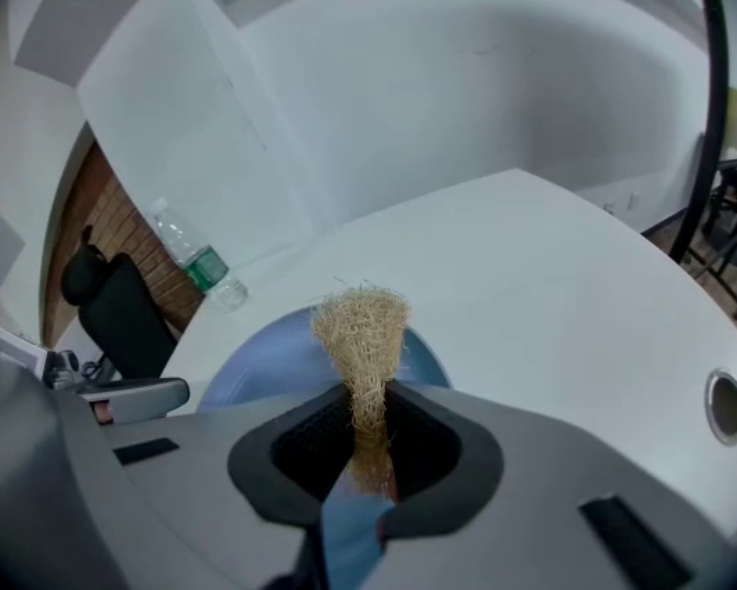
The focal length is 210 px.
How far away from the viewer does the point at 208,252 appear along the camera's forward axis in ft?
0.976

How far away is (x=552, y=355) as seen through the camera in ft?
0.429

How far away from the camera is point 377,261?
0.988ft

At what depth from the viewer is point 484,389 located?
0.139 metres

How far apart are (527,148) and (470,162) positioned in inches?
9.04

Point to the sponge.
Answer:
(363, 330)

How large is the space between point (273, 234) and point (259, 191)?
10.4 centimetres

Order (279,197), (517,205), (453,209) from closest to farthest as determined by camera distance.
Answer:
(517,205) → (453,209) → (279,197)

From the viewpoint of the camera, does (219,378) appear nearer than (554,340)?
No

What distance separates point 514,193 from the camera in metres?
0.296

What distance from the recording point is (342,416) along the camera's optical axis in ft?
0.300

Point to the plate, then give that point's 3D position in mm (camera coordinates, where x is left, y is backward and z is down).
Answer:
(248, 362), at (136, -219, 79)

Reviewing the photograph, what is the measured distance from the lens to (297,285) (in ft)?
1.103

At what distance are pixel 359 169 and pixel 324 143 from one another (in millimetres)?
125

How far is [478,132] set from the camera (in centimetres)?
47.7

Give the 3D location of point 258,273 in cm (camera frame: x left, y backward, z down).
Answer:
(24.5, -43.4, -4.4)

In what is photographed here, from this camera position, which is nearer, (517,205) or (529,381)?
(529,381)

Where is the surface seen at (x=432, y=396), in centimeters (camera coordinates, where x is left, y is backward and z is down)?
(-2.7, -8.4, 4.4)

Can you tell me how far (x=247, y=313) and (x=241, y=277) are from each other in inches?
6.64
